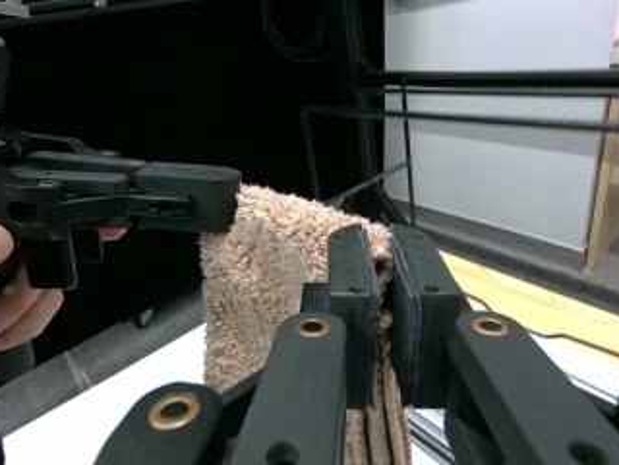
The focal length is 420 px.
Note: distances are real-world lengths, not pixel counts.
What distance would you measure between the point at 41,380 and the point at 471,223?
64.85 inches

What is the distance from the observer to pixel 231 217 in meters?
0.178

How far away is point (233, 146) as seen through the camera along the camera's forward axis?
1.423m

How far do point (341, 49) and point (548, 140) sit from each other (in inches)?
28.85

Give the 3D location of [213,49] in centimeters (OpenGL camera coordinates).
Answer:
(-28.5, 55.0, -128.1)

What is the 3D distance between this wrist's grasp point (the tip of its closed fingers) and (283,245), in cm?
5.0

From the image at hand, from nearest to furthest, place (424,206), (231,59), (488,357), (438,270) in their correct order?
(488,357) < (438,270) < (231,59) < (424,206)

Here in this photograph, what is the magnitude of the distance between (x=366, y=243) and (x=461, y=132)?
61.86 inches

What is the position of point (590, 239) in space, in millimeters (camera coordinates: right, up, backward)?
(936, -22, -1330)

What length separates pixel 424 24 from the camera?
4.681ft

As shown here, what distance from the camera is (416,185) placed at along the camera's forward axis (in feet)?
5.868

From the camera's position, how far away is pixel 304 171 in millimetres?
1637

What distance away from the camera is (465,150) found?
1.544 m

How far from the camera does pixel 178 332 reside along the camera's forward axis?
5.120ft

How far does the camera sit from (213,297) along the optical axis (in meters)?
0.190

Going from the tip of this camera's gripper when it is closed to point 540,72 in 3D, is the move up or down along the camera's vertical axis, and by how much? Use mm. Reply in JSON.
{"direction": "up", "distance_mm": 385}

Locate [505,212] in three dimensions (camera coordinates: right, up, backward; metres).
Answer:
(0.736, 0.076, -1.524)

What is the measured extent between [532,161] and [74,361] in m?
1.720

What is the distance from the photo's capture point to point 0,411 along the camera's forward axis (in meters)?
1.380

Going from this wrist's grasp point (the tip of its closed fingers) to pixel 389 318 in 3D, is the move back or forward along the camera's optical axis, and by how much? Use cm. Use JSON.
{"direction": "back", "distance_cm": 2.3}

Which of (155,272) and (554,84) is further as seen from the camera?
(155,272)

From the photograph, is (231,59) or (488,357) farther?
(231,59)

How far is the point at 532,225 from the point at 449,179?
1.181ft

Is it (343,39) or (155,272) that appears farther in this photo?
(155,272)

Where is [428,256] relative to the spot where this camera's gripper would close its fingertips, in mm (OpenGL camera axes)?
(9, 1, 21)

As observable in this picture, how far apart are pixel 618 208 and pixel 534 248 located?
29.9 centimetres

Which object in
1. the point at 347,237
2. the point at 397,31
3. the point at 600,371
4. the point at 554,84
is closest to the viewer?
the point at 347,237
